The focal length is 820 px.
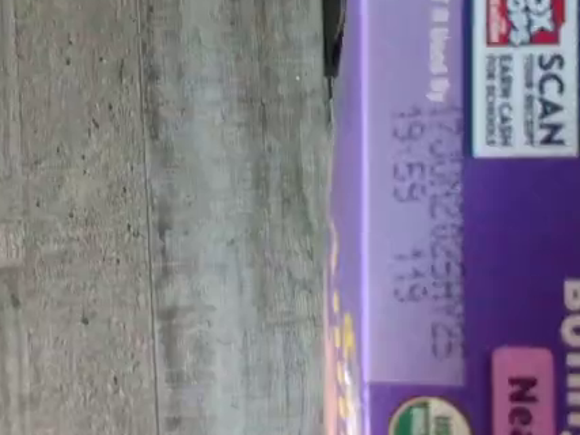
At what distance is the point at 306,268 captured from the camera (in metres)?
0.376

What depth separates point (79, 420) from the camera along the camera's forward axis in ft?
1.224

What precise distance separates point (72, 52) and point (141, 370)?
0.149 m

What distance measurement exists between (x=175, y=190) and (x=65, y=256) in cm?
5.8

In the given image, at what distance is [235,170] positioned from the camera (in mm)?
376

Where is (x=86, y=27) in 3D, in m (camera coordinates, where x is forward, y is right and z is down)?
(0.377, -0.094, -0.087)

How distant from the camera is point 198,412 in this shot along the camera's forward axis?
37.4cm

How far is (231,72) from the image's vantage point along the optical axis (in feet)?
1.237

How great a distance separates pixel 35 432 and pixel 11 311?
5.6 centimetres

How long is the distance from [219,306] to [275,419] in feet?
0.187

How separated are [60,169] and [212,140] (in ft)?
0.233

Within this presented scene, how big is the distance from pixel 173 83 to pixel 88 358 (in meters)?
0.131

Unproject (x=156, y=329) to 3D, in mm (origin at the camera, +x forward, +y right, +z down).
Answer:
(374, -61, 51)

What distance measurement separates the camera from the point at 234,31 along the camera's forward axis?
378 millimetres

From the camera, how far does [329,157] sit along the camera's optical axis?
14.84 inches

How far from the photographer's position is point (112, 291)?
1.229 ft

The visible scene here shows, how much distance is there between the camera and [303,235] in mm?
376

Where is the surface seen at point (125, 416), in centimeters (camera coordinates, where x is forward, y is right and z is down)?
(37.3, -7.5, 9.0)
